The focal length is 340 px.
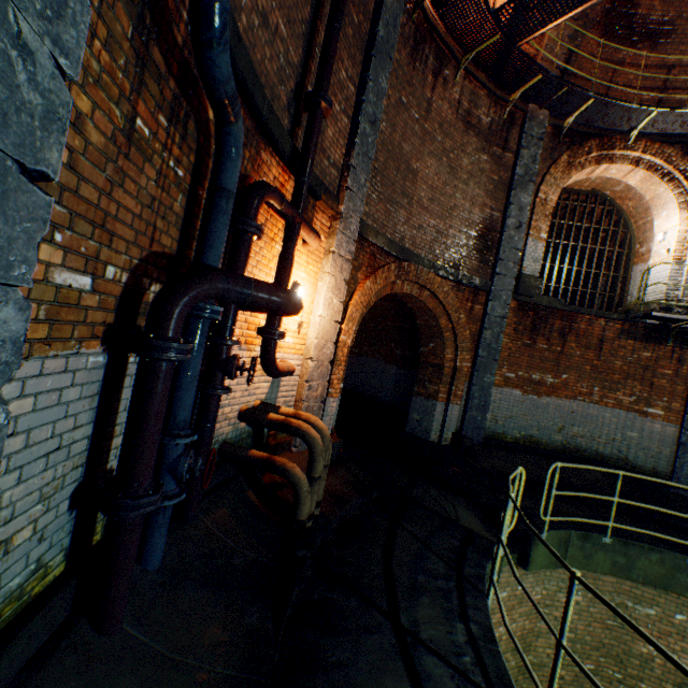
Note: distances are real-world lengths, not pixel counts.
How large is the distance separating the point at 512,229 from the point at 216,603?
1008 centimetres

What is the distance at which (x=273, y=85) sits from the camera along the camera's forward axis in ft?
13.0

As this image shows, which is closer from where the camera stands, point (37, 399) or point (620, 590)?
point (37, 399)

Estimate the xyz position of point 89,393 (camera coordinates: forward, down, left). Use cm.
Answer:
(214, 31, 158)

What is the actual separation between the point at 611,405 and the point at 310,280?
9.22 meters

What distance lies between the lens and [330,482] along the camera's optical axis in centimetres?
581

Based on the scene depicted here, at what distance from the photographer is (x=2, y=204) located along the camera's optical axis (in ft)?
3.48

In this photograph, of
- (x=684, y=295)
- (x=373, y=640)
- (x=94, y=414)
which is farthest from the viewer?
(x=684, y=295)

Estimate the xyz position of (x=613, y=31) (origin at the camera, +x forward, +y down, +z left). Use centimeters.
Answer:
(937, -850, -733)

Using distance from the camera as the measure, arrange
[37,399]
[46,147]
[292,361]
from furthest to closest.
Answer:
[292,361]
[37,399]
[46,147]

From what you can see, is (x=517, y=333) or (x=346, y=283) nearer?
(x=346, y=283)

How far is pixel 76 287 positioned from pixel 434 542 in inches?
202

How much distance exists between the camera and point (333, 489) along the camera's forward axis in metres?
5.61

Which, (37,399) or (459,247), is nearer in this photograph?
(37,399)

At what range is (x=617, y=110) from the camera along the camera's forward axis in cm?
892

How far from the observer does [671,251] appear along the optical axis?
9406mm

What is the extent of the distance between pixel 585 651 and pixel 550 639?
0.74 metres

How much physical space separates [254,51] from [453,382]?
26.2 feet

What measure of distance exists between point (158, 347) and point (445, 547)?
4650mm

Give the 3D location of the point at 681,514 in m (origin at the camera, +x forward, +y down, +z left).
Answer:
(6.18, 3.06, -6.06)

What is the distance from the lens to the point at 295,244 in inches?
174

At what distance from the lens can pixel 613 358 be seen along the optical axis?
957 cm

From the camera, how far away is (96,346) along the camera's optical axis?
2.11 m
